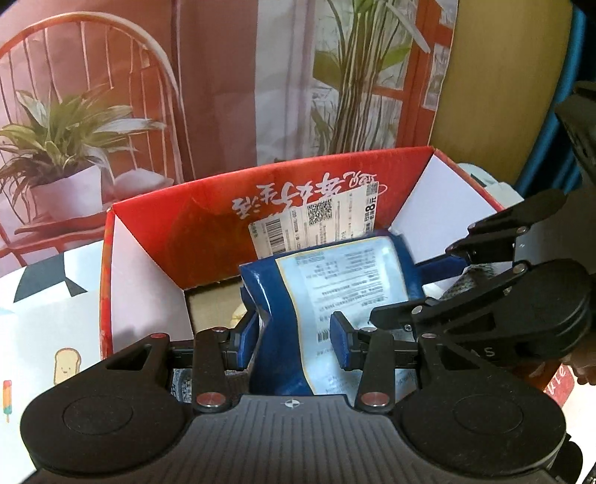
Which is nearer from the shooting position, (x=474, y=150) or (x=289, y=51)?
(x=289, y=51)

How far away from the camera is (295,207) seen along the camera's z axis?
226 mm

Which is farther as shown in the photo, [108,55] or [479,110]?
[479,110]

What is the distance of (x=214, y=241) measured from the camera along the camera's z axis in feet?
0.711

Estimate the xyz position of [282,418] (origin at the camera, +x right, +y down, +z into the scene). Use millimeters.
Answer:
(-3, 38, 54)

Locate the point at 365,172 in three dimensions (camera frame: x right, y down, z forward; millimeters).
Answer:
(60, -67, 229)

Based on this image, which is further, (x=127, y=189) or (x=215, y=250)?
(x=127, y=189)

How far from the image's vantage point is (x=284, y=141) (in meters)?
0.427

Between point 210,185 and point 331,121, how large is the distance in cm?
31.9

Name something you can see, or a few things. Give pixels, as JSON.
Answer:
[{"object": "pale printed label", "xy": [328, 283]}]

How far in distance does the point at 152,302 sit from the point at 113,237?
51mm

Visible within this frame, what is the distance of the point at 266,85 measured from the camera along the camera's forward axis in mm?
345

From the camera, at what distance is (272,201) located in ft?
0.698

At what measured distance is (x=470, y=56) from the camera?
0.366 metres

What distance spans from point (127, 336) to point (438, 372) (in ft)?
0.457

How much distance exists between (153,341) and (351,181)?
19.7 centimetres

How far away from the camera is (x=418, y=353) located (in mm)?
85

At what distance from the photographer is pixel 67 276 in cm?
26.2
